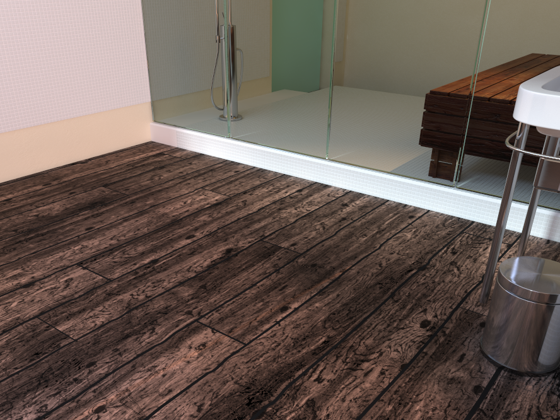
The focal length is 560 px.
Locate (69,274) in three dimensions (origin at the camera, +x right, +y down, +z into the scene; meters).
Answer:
(-0.78, 0.24, 2.07)

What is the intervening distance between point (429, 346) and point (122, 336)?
0.95m

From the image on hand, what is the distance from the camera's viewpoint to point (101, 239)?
234 cm

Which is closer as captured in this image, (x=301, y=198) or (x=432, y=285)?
(x=432, y=285)

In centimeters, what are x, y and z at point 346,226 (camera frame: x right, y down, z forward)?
(29, 7, 249)

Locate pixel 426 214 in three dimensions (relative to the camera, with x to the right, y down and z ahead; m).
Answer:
(0.68, 0.02, 2.62)

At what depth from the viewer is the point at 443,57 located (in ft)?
7.91

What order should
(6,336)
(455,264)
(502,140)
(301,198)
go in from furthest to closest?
(301,198)
(502,140)
(455,264)
(6,336)

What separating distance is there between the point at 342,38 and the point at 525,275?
1.56m

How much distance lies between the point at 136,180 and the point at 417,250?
155 centimetres

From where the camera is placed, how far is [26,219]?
252 centimetres

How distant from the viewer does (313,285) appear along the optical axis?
201 centimetres

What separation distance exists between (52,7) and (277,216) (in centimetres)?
166

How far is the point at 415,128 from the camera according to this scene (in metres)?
2.59

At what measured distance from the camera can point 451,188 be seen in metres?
2.58

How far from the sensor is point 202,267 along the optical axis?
212 cm

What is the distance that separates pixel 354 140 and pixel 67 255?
1464 mm

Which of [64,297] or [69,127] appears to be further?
[69,127]

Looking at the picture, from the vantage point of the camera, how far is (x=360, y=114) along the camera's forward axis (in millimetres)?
2744

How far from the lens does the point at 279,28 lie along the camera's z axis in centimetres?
286

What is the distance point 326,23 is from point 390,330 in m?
1.58

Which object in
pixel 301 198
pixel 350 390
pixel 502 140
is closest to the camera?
pixel 350 390

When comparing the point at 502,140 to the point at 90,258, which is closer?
the point at 90,258
